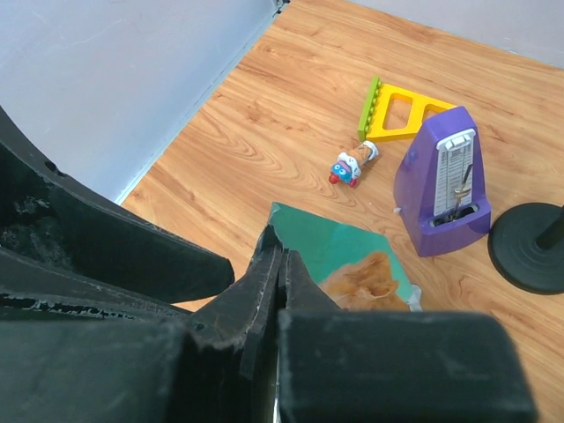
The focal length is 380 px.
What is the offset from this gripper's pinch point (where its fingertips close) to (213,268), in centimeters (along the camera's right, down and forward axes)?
(-2.8, 0.6, 0.9)

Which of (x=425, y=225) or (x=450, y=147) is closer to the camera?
(x=450, y=147)

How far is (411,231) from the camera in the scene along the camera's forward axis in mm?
466

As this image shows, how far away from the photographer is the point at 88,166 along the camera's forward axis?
0.643 metres

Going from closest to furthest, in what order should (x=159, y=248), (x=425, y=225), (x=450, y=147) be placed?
(x=159, y=248), (x=450, y=147), (x=425, y=225)

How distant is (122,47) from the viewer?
1.928 ft

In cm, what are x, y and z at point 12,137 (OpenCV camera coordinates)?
(-9.3, -2.6, 13.4)

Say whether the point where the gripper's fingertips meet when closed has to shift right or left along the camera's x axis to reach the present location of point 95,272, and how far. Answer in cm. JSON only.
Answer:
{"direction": "left", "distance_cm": 7.1}

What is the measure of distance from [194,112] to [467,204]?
50.6 centimetres

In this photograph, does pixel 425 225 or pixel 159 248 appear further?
pixel 425 225

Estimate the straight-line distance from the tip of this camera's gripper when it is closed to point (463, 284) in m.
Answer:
0.376

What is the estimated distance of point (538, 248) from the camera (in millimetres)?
419

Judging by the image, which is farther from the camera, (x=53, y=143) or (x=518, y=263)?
(x=53, y=143)

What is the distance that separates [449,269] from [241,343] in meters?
0.453

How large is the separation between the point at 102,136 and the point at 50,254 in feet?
1.818

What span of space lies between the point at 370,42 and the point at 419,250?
14.54 inches

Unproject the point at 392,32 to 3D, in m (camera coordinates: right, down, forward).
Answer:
(0.185, -0.299, 0.618)

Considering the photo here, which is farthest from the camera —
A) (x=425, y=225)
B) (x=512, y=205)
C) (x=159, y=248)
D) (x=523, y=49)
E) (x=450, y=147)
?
(x=523, y=49)

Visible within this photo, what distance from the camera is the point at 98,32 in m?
0.552

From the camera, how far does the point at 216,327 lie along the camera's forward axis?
73 millimetres

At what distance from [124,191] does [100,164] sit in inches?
2.48

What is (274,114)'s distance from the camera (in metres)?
0.628

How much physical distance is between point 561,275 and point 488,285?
0.075 meters

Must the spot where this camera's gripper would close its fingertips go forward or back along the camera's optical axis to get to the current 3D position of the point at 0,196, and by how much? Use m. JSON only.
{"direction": "back", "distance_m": 0.018}

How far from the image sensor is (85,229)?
0.141 meters

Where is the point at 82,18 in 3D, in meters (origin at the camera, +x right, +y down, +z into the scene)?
(-0.276, -0.268, 0.528)

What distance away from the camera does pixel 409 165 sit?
15.72 inches
